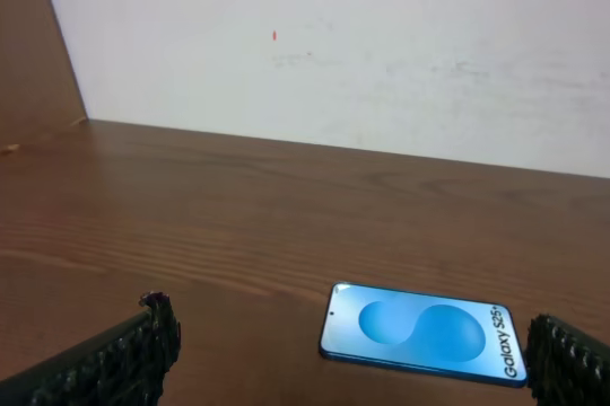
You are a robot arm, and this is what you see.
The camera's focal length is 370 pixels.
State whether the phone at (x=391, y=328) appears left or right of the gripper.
Right.
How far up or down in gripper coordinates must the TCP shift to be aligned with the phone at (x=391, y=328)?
Down 0.147m.
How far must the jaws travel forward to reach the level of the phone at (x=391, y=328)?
0.150m.
